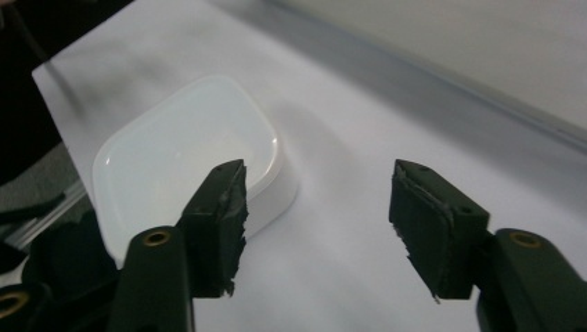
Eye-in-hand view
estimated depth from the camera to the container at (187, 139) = 0.202 m
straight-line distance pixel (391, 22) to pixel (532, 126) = 0.144 m
